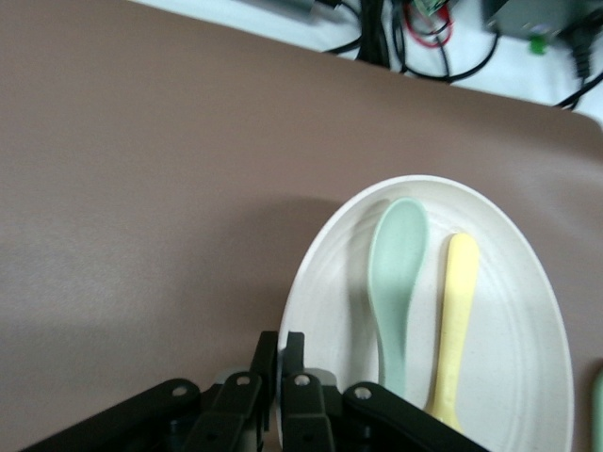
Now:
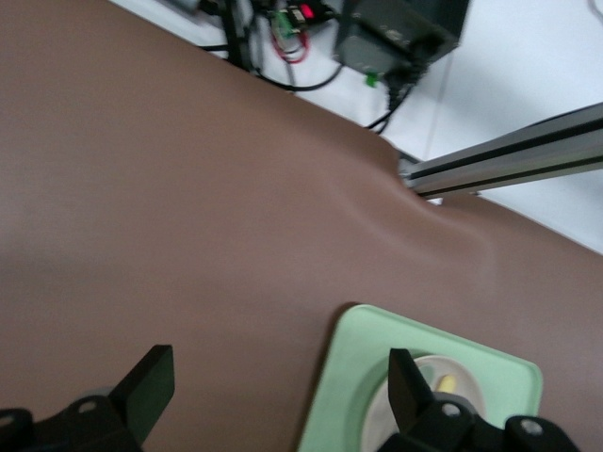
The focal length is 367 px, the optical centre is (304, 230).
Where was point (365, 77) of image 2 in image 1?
[528, 44]
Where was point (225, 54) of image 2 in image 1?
[357, 52]
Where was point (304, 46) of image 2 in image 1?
[449, 21]
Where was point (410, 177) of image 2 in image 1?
out of view
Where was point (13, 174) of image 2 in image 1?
[135, 273]
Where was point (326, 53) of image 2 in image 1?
[473, 23]
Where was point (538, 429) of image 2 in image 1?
on the gripper
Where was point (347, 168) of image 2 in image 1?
[545, 168]
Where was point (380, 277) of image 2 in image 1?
out of view
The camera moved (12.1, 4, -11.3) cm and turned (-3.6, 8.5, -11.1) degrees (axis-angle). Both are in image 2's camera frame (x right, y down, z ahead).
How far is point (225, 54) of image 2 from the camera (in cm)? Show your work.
In image 1: (357, 52)
Lens distortion: small
Corrected for the turn = (357, 52) rotated by (3.6, -8.5, 11.1) degrees = (339, 35)
Parallax in x = 339 − 225 = 114 px
Pixels from centre = 339 − 304 = 35 px
Depth = (focal length × move right − pixels from centre × move ahead) / parallax = (367 × 12.1 − 35 × (-11.3)) / 114 = (4440.7 − (-395.5)) / 114 = 4836.2 / 114 = 42.4 cm
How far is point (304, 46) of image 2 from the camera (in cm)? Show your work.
In image 1: (449, 21)
Lens distortion: small
Corrected for the turn = (449, 21) rotated by (3.6, -8.5, 11.1) degrees = (432, 28)
Parallax in x = 432 − 304 = 128 px
Pixels from centre = 432 − 304 = 128 px
Depth = (focal length × move right − pixels from centre × move ahead) / parallax = (367 × 12.1 − 128 × (-11.3)) / 128 = (4440.7 − (-1446.4)) / 128 = 5887.1 / 128 = 46.0 cm
